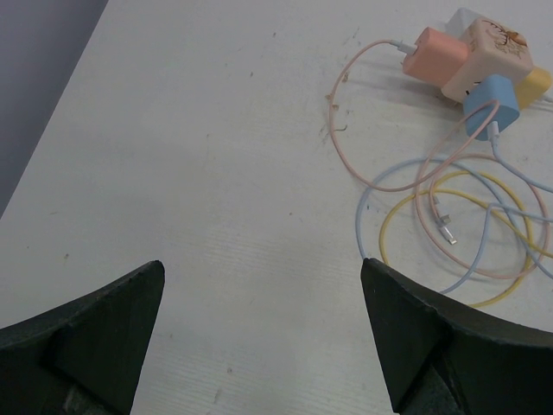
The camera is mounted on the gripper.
Counting sideways only, which of the pink plug @ [432, 55] or the yellow plug @ [534, 86] sits farther from the left side of the frame?
the yellow plug
Suppose the pink plug @ [432, 55] was accidentally set down in the yellow plug @ [534, 86]'s spot. To return it, should it go left or right in this view?
left
